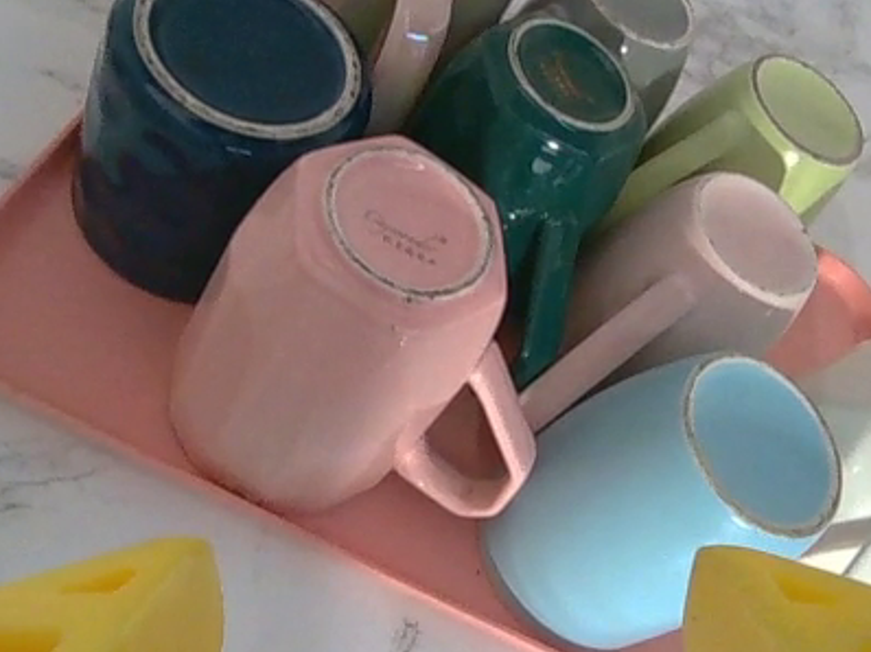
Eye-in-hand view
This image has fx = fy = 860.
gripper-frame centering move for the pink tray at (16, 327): 14.4 centimeters to the left, 6.5 centimeters down.
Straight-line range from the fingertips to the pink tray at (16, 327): 23.1 centimeters.
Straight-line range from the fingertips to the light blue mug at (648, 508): 15.8 centimeters.
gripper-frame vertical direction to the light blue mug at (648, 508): Down.
